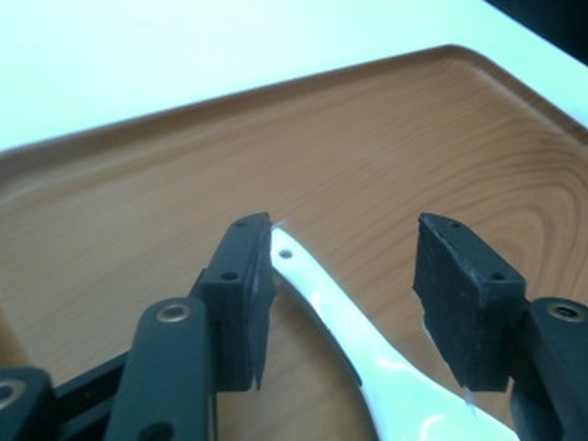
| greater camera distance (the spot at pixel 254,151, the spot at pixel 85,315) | the spot at pixel 254,151 |
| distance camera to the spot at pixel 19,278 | 4.9 in |
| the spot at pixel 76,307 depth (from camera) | 4.8 in |
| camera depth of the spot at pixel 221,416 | 4.6 in |
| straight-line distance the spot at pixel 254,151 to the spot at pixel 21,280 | 4.2 in |
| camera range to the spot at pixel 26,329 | 4.5 in |
